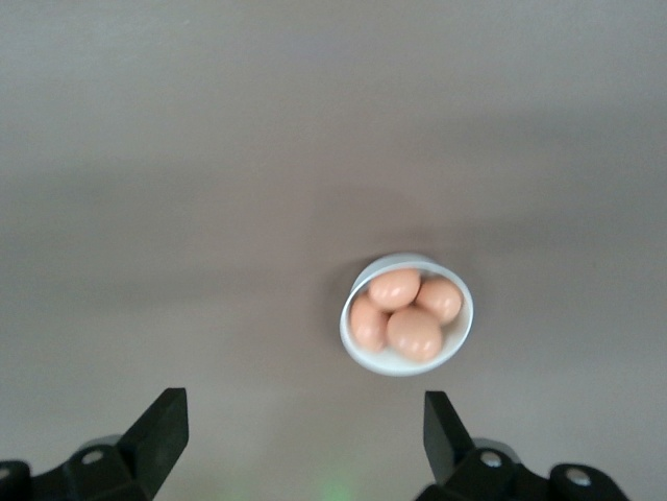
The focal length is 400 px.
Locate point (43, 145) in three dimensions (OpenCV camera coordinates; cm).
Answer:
(-24.7, -9.0, 33.7)

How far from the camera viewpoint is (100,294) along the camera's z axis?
0.398m

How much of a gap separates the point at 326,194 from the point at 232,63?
13.0cm

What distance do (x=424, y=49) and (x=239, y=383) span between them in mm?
377

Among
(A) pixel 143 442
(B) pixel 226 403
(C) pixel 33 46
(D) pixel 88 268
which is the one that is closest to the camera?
(A) pixel 143 442

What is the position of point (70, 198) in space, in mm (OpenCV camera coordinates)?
(-237, -48, 357)

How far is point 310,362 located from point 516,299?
8.91 inches

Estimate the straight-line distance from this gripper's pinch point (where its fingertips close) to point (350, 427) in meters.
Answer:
0.352

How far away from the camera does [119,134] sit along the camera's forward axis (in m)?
0.335

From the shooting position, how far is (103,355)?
428 millimetres

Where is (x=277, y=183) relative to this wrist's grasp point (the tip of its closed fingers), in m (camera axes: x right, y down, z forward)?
(-0.041, -0.120, 0.192)

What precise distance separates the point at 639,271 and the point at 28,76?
57.6 cm

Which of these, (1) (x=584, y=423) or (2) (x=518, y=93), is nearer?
(2) (x=518, y=93)

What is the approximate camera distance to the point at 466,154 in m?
0.349

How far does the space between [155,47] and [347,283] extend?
0.258m

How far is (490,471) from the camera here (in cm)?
9.9

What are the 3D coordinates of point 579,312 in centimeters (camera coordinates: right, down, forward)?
(25.6, 6.3, 42.0)

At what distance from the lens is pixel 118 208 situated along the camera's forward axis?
361 mm

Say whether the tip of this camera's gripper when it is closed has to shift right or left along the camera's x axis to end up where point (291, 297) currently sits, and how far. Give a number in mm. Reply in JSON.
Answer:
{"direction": "left", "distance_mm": 34}

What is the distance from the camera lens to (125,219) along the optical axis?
0.366 meters

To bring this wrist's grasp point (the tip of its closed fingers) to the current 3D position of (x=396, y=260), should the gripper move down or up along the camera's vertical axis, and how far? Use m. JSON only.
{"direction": "up", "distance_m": 0.052}

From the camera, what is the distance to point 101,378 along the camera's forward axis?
44.2cm

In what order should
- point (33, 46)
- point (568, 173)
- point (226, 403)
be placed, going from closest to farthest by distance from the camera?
point (33, 46) < point (568, 173) < point (226, 403)

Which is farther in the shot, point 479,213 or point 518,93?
point 479,213

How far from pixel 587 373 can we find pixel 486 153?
0.953ft

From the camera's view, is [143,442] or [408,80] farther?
[408,80]

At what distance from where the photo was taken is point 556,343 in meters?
0.436
